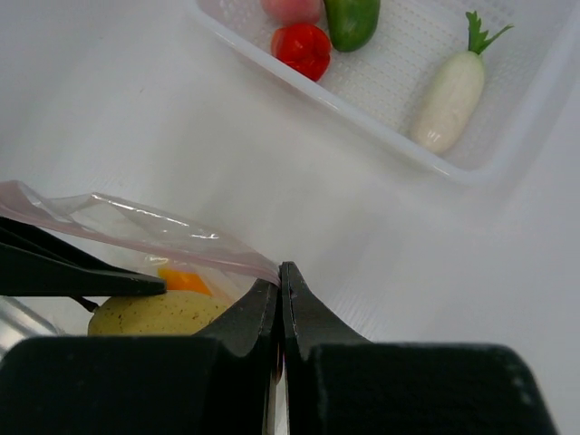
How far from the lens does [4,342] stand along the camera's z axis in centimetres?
37.6

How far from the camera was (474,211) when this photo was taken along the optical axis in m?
0.42

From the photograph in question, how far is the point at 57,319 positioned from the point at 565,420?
1.880 ft

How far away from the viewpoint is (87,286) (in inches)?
5.57

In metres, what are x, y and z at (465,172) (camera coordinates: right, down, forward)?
(0.159, -0.043, 0.319)

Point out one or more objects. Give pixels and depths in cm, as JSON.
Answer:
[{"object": "white radish", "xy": [449, 95], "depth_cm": 37.7}]

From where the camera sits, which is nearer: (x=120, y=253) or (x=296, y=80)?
(x=296, y=80)

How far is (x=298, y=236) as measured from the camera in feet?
1.34

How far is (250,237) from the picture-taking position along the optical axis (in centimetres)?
40.5

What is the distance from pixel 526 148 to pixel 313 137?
0.869ft

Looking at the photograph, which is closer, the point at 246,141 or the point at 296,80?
the point at 296,80

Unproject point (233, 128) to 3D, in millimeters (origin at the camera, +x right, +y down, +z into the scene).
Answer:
(-67, -110, 422)

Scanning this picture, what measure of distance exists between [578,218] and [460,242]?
0.499 feet

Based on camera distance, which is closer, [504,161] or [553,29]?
[504,161]

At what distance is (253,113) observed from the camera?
42.5cm

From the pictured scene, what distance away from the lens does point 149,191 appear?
0.41m

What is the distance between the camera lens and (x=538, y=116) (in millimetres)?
441

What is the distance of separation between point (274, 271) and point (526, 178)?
42.4 cm
